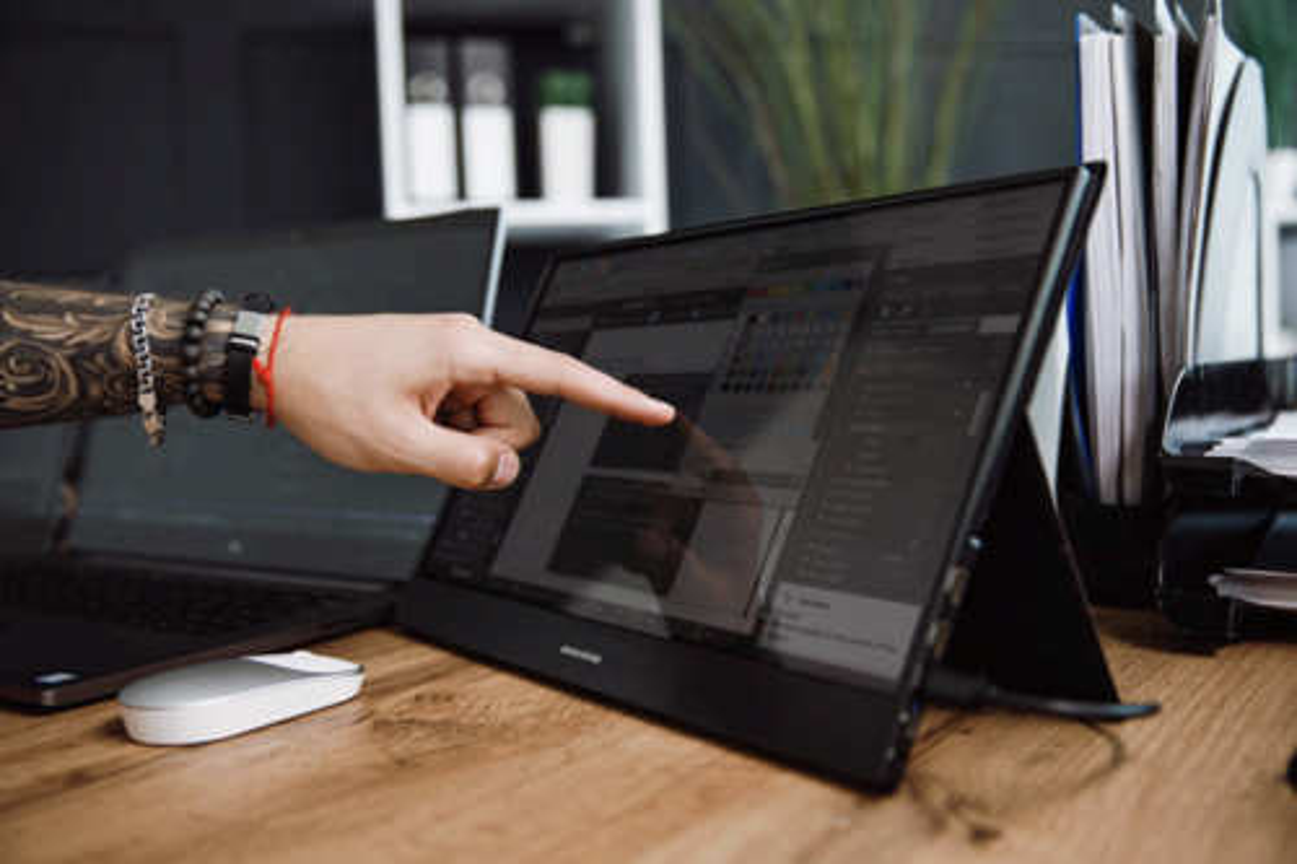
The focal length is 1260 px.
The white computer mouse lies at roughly 51.1 centimetres from the camera.
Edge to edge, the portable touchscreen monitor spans 30.9 centimetres.
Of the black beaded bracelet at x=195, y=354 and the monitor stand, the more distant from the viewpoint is the black beaded bracelet.
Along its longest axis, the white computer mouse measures 10.1 centimetres.
